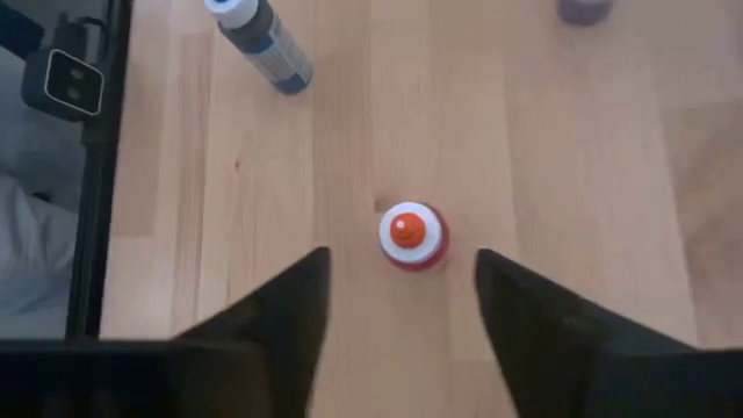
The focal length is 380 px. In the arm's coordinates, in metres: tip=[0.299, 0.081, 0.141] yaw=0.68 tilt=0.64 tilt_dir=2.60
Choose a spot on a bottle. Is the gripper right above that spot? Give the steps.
Bottle: pixel (251, 28)
Spot straight below the gripper: (441, 287)
Gap right in the image ≈ -0.101 m
Gap up in the image ≈ 0.153 m
Image right, in the arm's axes = (cos(yaw), sin(yaw)) = (cos(0.68), sin(0.68)) = (0.778, 0.629)
Image up, in the arm's axes = (-sin(yaw), cos(yaw)) = (-0.629, 0.778)
Move = gap right * image right + gap up * image up = -0.101 * (0.778, 0.629) + 0.153 * (-0.629, 0.778) = (-0.175, 0.056) m
New position = tip + move = (0.299, 0.081) + (-0.175, 0.056) = (0.124, 0.137) m
Length of the move = sqrt((-0.175)^2 + 0.056^2) = 0.184 m
Lined up (within 0.02 m)? 0.184 >= 0.02, so no
